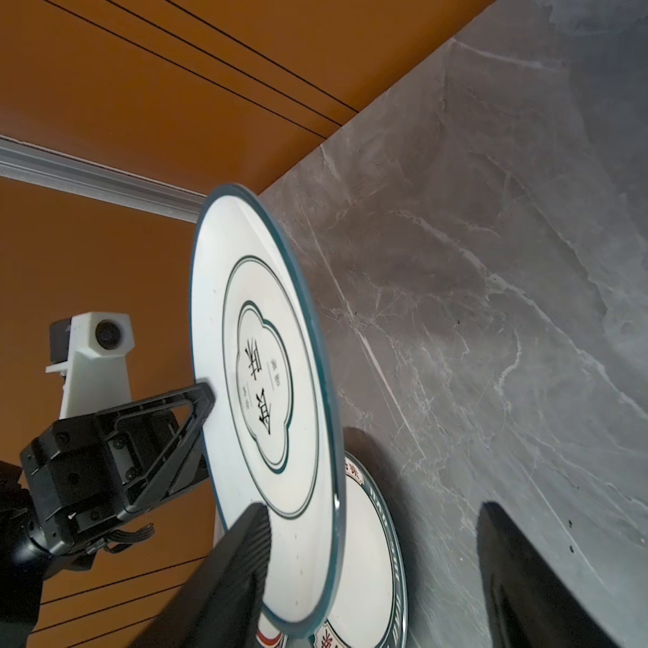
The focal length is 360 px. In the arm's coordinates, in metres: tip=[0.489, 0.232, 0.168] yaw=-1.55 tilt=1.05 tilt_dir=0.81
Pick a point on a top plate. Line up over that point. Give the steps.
Top plate: at (274, 451)
Going straight down, the gripper lands at: (604, 462)
Offset right in the image ≈ -0.088 m
Offset up in the image ≈ 0.006 m
Image right, in the arm's axes = (cos(yaw), sin(yaw)) = (cos(-1.55), sin(-1.55)) = (0.021, -1.000)
Image up, in the arm's axes = (-sin(yaw), cos(yaw)) = (1.000, 0.021)
Move = offset right * image right + offset up * image up = -0.088 * (0.021, -1.000) + 0.006 * (1.000, 0.021) = (0.004, 0.088) m
New position = tip + move = (0.489, 0.232) + (0.004, 0.088) = (0.493, 0.320) m
Length of the move = sqrt(0.004^2 + 0.088^2) = 0.088 m
Lined up already (within 0.02 m)? 0.088 >= 0.02, so no
